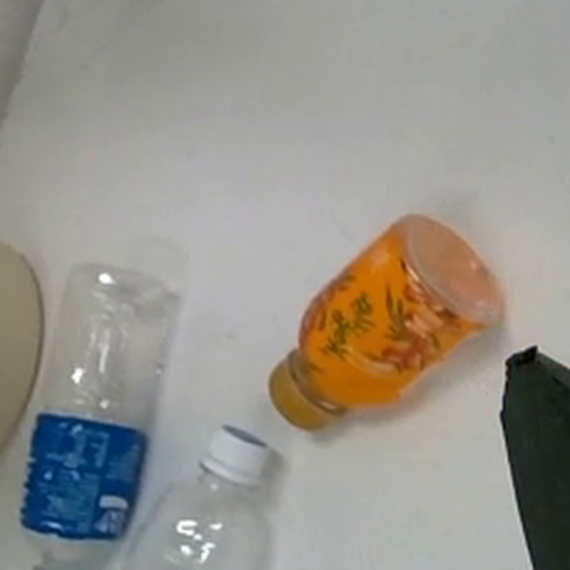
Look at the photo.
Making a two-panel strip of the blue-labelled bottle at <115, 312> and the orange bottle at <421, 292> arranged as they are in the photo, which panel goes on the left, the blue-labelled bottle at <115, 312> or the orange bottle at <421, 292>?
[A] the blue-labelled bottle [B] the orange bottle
A
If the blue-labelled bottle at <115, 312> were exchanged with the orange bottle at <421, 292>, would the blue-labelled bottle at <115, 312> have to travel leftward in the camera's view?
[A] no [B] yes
A
